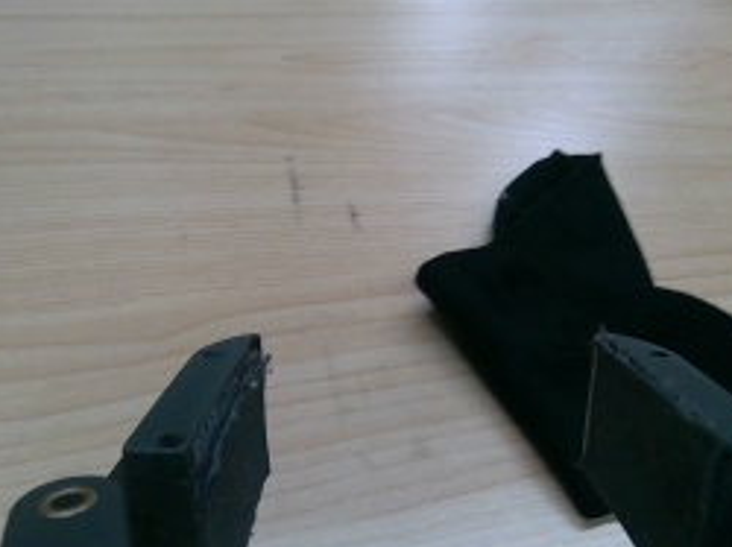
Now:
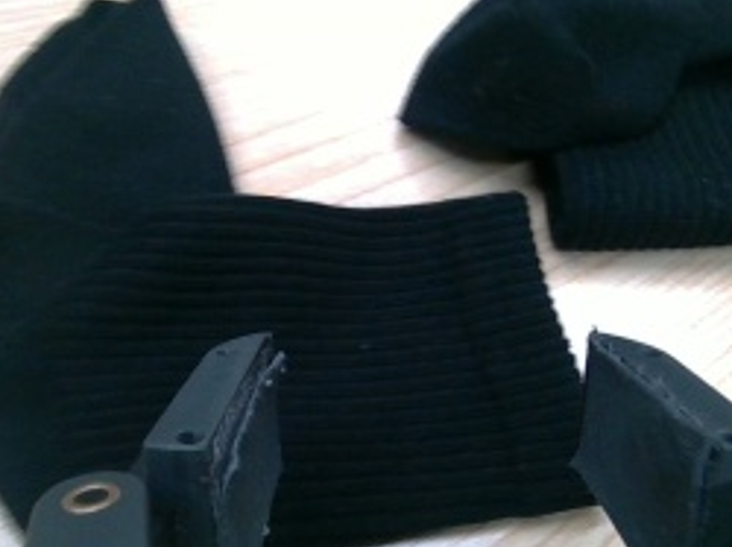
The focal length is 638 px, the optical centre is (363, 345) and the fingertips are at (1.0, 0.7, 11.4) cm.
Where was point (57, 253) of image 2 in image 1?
[552, 299]
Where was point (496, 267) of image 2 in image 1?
out of view
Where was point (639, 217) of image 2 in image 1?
out of view
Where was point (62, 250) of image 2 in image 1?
[555, 298]
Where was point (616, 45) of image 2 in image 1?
out of view
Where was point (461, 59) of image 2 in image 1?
out of view
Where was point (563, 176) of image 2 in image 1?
out of view
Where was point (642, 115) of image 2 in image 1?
out of view
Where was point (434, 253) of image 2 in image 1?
out of view
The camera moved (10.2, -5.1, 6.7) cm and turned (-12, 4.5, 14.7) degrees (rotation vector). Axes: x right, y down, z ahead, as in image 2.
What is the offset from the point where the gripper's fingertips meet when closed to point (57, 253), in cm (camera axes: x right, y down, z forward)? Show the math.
Match in image 1: (552, 299)
Lens distortion: small
Corrected for the turn = (552, 299) rotated by (12, -4.5, -14.7) degrees = (471, 122)
Parallax in x = 471 - 57 = 414 px
Pixels from centre = 471 - 363 = 108 px
Depth = (focal length · move right - pixels from centre · move ahead) / parallax = (638 · 10.2 - 108 · 6.7) / 414 = (6507.6 - 723.6) / 414 = 5784 / 414 = 14.0 cm
Right of the camera = (x - centre x) · depth / focal length = (57 - 363) · 14.0 / 638 = -6.7 cm
Down from the camera = (y - centre y) · depth / focal length = (253 - 345) · 14.0 / 638 = -2.0 cm
Offset = (right, down, depth) - fingertips = (-6.7, -2.0, 14.0) - (1.0, 0.7, 11.4) = (-7.7, -2.7, 2.6) cm
Would the fingertips close on that exact spot? no
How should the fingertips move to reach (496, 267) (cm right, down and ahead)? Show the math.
Match in image 1: out of view, so can't triangulate
Depth by eye ≈ 14.3 cm
Right of the camera = (x - centre x) · depth / focal length = (496 - 363) · 14.3 / 638 = 3.0 cm
Down from the camera = (y - centre y) · depth / focal length = (267 - 345) · 14.3 / 638 = -1.7 cm
Offset = (right, down, depth) - fingertips = (3.0, -1.7, 14.3) - (1.0, 0.7, 11.4) = (2.0, -2.4, 2.9) cm
Would the fingertips close on that exact spot? no
